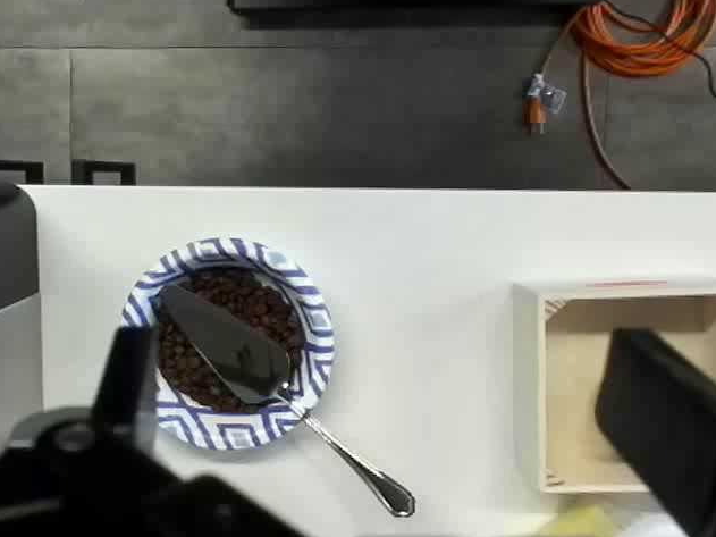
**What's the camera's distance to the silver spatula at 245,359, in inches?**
23 in

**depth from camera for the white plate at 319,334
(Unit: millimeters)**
578 mm

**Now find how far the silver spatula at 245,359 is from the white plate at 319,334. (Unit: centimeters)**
6 cm

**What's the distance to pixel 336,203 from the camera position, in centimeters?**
60 cm

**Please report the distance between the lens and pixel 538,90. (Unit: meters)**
1.42 m

